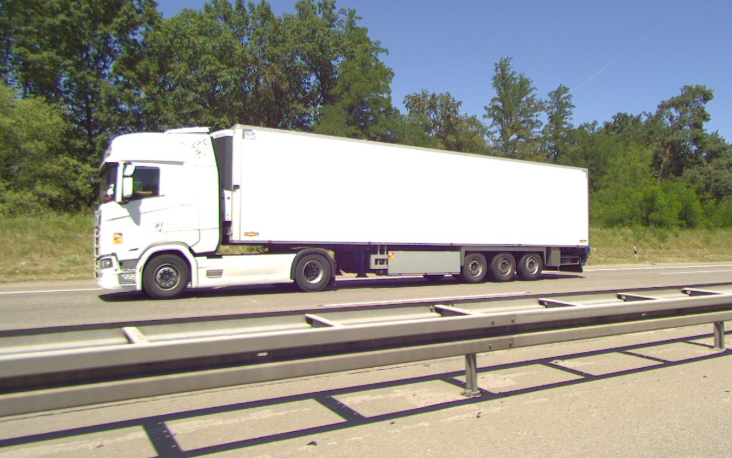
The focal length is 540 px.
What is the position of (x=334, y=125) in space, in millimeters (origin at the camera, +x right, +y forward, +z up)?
(-2079, 35707, 6606)

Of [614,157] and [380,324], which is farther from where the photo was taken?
[614,157]

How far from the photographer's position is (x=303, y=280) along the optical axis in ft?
57.5

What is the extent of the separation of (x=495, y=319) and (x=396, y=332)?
3.26 feet

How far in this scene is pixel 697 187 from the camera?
57.4 m

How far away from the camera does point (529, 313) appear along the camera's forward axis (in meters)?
4.55

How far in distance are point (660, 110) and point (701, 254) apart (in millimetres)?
27628

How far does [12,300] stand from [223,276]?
446cm

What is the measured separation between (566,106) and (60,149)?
4534 cm

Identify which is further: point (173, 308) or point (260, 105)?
point (260, 105)

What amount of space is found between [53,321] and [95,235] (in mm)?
14620

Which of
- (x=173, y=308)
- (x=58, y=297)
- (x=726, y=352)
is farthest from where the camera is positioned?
(x=58, y=297)

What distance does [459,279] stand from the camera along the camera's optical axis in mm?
17048

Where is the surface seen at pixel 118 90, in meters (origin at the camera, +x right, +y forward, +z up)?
(-15.15, 33.22, 8.16)

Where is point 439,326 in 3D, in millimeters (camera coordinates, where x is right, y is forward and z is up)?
(562, 4103, -713)

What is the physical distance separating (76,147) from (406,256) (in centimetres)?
2651

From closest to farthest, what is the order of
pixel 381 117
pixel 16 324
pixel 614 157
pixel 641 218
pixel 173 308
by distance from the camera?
pixel 16 324 → pixel 173 308 → pixel 381 117 → pixel 641 218 → pixel 614 157

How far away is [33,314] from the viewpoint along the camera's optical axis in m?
9.73

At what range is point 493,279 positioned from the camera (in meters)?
17.1

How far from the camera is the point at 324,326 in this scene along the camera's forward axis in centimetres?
404

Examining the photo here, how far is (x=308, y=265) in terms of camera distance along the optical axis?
47.9 ft

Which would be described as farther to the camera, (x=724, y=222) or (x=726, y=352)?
(x=724, y=222)

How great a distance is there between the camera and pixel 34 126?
2871cm
